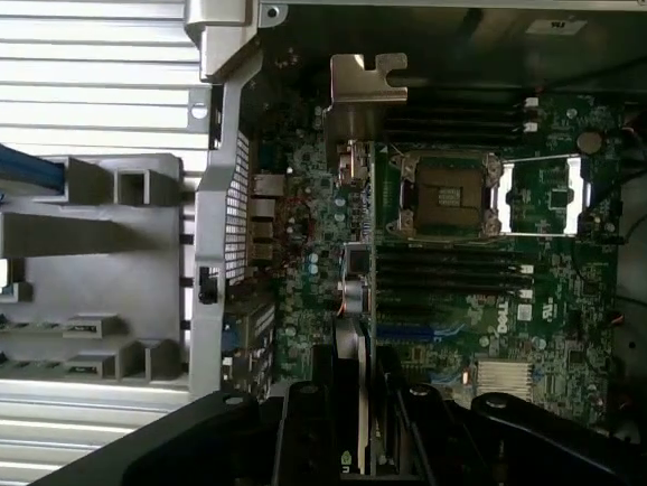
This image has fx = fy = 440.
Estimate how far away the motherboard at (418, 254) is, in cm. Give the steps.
Physical size ≈ 28.5 cm
Endpoints: (273, 251), (615, 260)
Size in the image = √((615 − 273)² + (260 − 251)²) = 342 px
Depth = focal length × physical size / size in the image = 440 × 28.5 / 342 = 36.7 cm
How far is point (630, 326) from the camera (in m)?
0.37
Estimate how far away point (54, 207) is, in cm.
40.3
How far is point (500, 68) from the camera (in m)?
0.33
